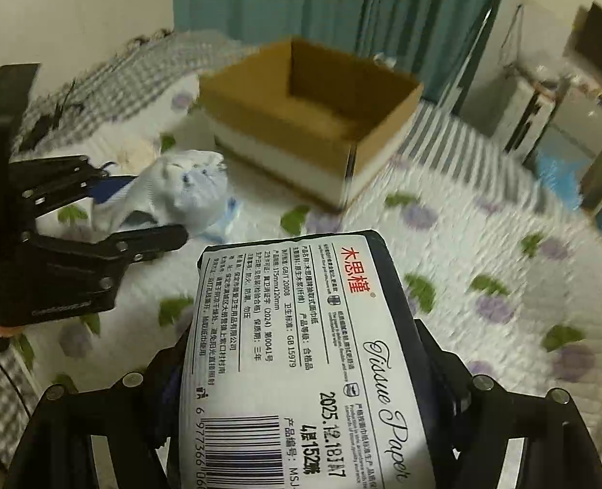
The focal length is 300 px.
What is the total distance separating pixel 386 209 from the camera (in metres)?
0.340

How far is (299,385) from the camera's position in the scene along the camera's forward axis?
76 millimetres

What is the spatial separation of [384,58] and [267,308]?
164.3 cm

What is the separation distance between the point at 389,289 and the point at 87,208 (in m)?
0.384

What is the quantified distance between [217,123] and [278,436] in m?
0.350

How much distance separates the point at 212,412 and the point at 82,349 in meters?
0.249

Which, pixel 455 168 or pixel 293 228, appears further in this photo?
pixel 455 168

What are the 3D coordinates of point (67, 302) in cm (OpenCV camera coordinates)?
(-10.6, 2.6, 10.2)

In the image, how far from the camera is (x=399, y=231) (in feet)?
1.048

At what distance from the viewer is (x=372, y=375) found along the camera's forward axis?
76 mm

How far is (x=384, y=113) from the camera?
1.232 ft

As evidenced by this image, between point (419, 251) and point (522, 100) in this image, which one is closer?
point (419, 251)

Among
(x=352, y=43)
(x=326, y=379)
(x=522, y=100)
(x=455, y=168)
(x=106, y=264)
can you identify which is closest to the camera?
(x=326, y=379)

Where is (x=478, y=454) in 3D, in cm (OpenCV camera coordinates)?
(3.8, 4.6, 4.4)

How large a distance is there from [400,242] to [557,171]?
140.5 centimetres

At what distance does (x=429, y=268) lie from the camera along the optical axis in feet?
0.963

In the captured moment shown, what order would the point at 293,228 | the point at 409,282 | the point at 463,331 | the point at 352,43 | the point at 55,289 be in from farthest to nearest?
the point at 352,43 > the point at 293,228 > the point at 409,282 > the point at 463,331 > the point at 55,289

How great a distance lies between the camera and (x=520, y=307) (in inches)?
9.75

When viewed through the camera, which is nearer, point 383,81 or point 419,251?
point 419,251

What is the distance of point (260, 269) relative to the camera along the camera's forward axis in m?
0.112

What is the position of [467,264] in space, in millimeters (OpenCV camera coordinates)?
(185, 23, 293)

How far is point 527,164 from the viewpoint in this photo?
129.1 cm

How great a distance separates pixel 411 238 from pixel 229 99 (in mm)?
250
